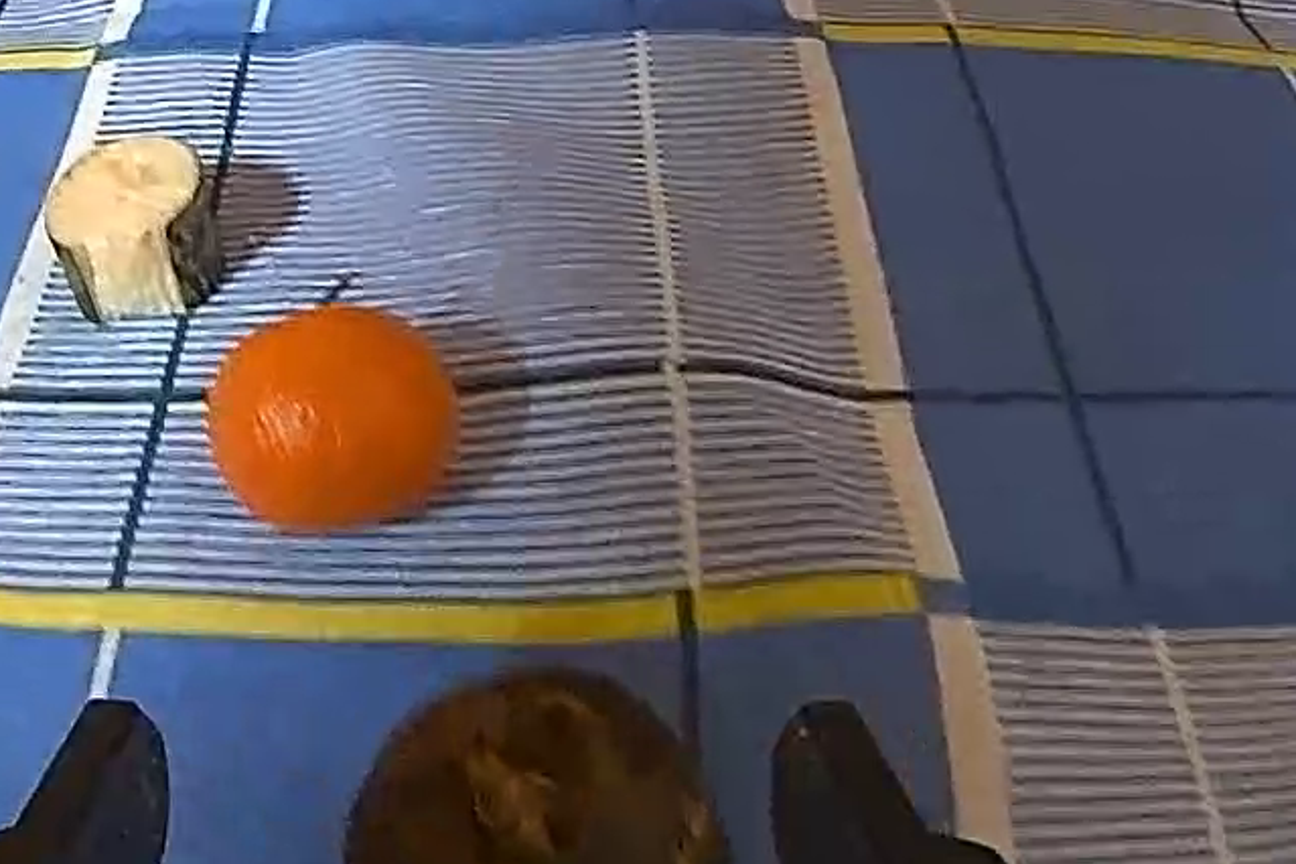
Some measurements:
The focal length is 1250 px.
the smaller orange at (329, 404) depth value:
0.184 m
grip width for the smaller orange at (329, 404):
0.039 m
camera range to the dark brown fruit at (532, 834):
0.145 m
